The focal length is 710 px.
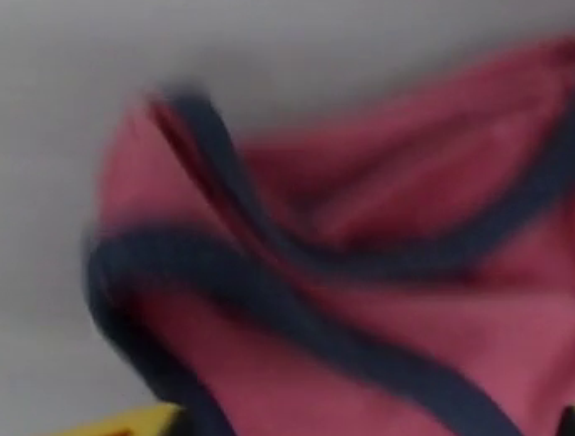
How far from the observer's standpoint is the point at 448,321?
20.5 centimetres

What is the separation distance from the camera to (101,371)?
219 mm

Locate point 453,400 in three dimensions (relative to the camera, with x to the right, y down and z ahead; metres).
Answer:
(0.048, 0.055, 0.201)

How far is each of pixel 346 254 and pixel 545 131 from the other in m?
0.07

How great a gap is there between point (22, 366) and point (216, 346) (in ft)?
0.23

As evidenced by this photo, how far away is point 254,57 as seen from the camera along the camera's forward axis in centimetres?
24.7

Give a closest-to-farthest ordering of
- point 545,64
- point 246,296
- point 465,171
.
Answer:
point 246,296, point 465,171, point 545,64

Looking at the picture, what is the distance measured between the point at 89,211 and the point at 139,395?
0.207ft

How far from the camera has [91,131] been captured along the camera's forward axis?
238mm

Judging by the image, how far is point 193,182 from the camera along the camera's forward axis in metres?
0.19

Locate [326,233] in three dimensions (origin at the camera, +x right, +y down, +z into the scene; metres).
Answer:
(0.012, 0.005, 0.216)

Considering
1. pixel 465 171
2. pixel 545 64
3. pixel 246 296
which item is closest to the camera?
pixel 246 296

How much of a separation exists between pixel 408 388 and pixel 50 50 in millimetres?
170

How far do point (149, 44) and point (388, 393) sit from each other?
0.478ft

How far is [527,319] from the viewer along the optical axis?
0.20 m

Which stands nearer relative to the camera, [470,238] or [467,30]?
[470,238]

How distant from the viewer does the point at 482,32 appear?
25.4cm

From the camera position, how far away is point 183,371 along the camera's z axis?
0.20 m

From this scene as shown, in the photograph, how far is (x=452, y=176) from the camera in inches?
8.45

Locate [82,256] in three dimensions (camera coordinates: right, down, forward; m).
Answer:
(-0.068, 0.014, 0.228)

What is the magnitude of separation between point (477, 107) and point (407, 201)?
46mm

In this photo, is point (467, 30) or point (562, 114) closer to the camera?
point (562, 114)
